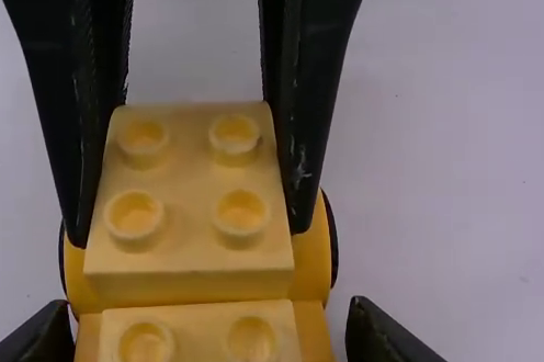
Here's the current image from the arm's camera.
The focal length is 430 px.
What lateral offset do the fingertips have to make up to be aligned with the held block at <185, 227>? Answer in a sentence. -> Relative to the jaws, the side-to-side position of the held block at <185, 227> is 0.4 centimeters left.
Vertically, in the tool's frame, how far is it from the tool tip's line to the held block at <185, 227>? Answer in a sentence. -> According to the wrist camera, the held block at <185, 227> sits relative to the claw's center line at 3.2 centimeters up.
